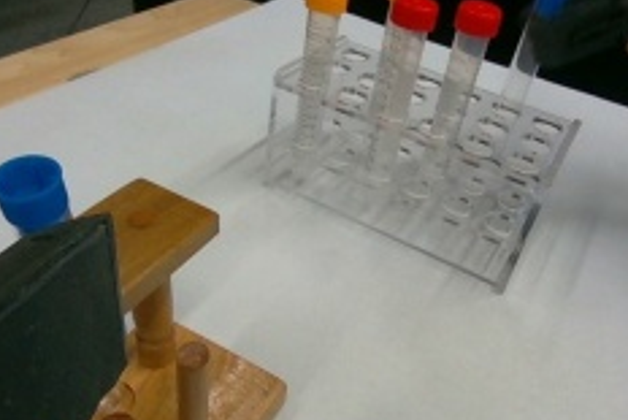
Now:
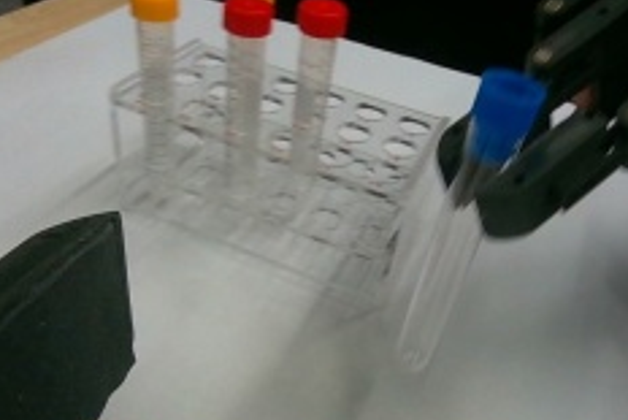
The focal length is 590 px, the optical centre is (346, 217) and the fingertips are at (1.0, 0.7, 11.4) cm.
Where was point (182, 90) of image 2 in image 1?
[335, 79]
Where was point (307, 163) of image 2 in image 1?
[444, 153]
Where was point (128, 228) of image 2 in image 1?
[258, 206]
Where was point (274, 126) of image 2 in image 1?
[417, 117]
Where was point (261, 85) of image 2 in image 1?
[413, 77]
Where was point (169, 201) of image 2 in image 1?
[308, 179]
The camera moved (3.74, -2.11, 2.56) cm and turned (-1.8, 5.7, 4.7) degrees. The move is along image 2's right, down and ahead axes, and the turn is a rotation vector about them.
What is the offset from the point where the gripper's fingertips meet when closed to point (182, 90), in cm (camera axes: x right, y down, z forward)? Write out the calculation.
In image 1: (335, 79)
Lens distortion: small
With the camera's turn undone = (335, 79) rotated by (1.8, -5.7, -4.7) degrees = (263, 62)
Shift in x = 263 − 182 = 81 px
Pixels from centre = 263 − 346 = -83 px
Depth = (focal length × move right − pixels from centre × move ahead) ÷ shift = (590 × 3.74 − (-83) × 2.56) ÷ 81 = (2206.6 − (-212.48)) ÷ 81 = 2419.08 ÷ 81 = 29.9 cm
Right of the camera = (x − centre x) × depth ÷ focal length = (182 − 346) × 29.9 ÷ 590 = -8.3 cm
Down from the camera = (y − centre y) × depth ÷ focal length = (90 − 217) × 29.9 ÷ 590 = -6.4 cm
From the fingertips = (right, down, depth) − fingertips = (-8.3, -6.4, 29.9) − (1.0, 0.7, 11.4) = (-9.3, -7.1, 18.5) cm
Between the fingers? no
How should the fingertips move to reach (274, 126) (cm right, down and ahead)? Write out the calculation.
In image 1: (417, 117)
Lens distortion: small
With the camera's turn undone = (417, 117) rotated by (1.8, -5.7, -4.7) degrees = (349, 95)
Shift in x = 349 − 274 = 75 px
Pixels from centre = 349 − 346 = 3 px
Depth = (focal length × move right − pixels from centre × move ahead) ÷ shift = (590 × 3.74 − 3 × 2.56) ÷ 75 = (2206.6 − 7.68) ÷ 75 = 2198.92 ÷ 75 = 29.3 cm
Right of the camera = (x − centre x) × depth ÷ focal length = (274 − 346) × 29.3 ÷ 590 = -3.6 cm
Down from the camera = (y − centre y) × depth ÷ focal length = (126 − 217) × 29.3 ÷ 590 = -4.5 cm
From the fingertips = (right, down, depth) − fingertips = (-3.6, -4.5, 29.3) − (1.0, 0.7, 11.4) = (-4.6, -5.2, 17.9) cm
Between the fingers? no
